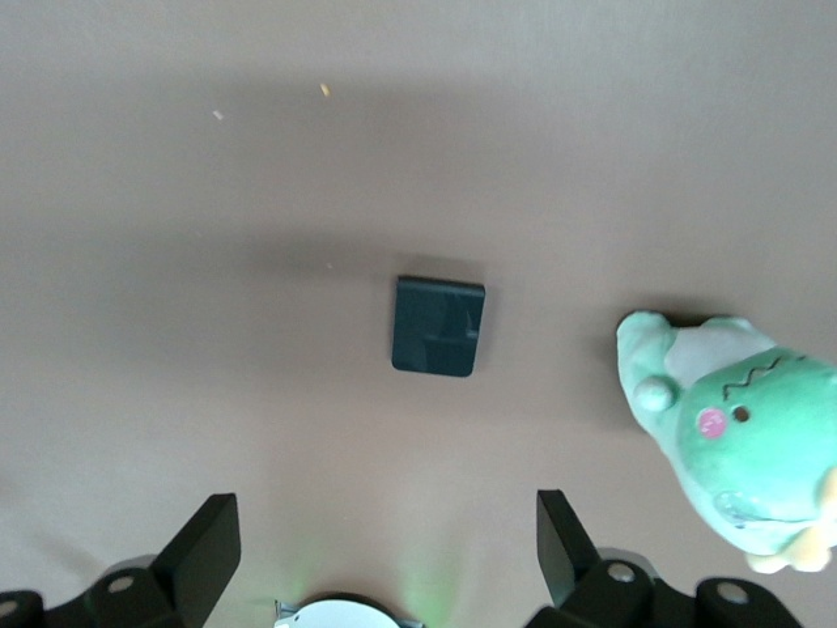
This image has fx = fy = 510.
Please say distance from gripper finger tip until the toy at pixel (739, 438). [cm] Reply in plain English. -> The toy at pixel (739, 438) is 21 cm away.
